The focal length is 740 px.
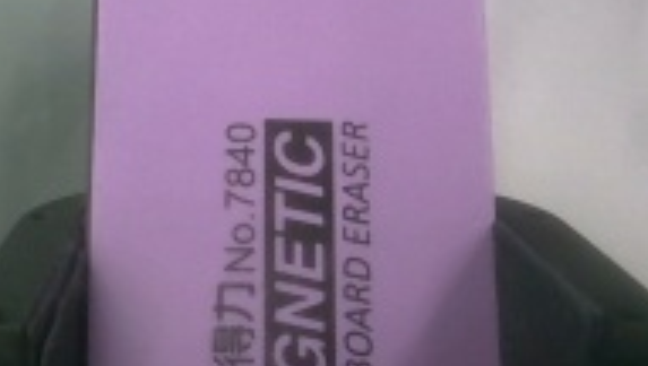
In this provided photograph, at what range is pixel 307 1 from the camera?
8.6cm

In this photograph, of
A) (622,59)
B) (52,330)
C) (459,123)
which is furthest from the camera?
(622,59)

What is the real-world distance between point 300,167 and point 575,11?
0.194 m

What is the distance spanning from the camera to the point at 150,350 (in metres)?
0.076

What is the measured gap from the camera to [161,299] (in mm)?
77

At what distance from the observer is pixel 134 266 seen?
0.077 meters

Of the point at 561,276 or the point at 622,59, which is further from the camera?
the point at 622,59

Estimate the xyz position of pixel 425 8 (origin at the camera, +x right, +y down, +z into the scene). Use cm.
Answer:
(1.1, -2.0, 8.9)

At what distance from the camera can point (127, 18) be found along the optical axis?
0.267ft

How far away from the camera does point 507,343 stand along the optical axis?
3.25 inches

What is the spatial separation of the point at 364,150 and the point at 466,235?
0.049ft

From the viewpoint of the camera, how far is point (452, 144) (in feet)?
0.286

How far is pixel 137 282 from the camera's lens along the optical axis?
0.253 feet

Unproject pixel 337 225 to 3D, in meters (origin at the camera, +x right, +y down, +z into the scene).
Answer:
(0.001, 0.005, 0.082)

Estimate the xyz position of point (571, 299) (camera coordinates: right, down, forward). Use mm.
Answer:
(23, 11, 72)

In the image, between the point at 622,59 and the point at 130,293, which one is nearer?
the point at 130,293

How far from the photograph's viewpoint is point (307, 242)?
0.267 ft

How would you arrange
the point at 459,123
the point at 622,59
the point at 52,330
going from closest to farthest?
the point at 52,330 < the point at 459,123 < the point at 622,59

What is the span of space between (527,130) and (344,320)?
0.157 meters

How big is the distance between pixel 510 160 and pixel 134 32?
0.511ft

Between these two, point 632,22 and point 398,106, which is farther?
point 632,22

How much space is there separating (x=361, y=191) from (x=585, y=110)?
0.164 meters

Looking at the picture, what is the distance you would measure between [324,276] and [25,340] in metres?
0.033
